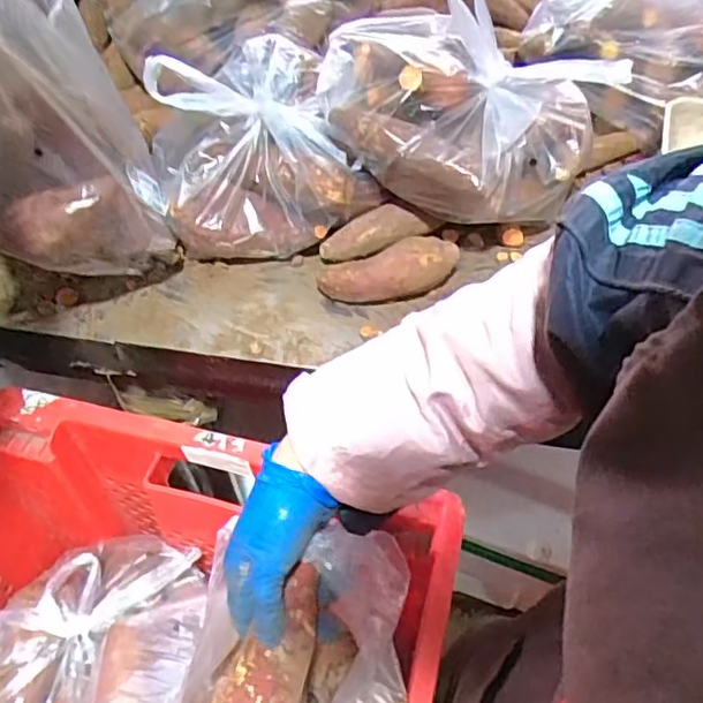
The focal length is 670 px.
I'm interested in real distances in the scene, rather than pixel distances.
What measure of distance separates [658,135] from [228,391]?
1.862 ft

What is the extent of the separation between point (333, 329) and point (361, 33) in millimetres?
276

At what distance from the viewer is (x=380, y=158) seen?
62.0cm

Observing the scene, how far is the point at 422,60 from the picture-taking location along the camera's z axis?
0.590 m

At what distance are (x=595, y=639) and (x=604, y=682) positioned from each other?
0.039 feet

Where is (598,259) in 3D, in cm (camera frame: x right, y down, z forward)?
(11.2, -4.2, 30.4)

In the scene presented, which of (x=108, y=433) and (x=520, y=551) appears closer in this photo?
(x=108, y=433)

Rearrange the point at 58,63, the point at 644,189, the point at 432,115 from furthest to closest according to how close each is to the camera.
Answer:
the point at 432,115 > the point at 58,63 > the point at 644,189

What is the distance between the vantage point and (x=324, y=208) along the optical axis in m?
0.636

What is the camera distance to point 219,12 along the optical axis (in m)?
0.734

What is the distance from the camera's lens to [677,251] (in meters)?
0.236

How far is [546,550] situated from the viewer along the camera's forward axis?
89.3 centimetres

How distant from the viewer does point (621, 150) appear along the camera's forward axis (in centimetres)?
78.5

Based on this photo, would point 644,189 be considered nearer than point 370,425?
Yes

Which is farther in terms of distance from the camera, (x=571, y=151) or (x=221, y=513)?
(x=571, y=151)

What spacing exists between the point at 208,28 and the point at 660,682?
0.775 m

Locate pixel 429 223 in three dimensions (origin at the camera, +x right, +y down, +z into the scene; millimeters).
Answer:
(80, -132, 687)

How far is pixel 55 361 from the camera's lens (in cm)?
69.9

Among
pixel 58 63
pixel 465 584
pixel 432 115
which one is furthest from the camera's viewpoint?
pixel 465 584

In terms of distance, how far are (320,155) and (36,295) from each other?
30.8 cm

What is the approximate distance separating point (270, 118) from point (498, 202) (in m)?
0.222

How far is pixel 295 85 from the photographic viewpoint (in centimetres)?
65.0

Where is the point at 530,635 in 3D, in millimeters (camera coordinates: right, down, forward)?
(95, 151, 355)
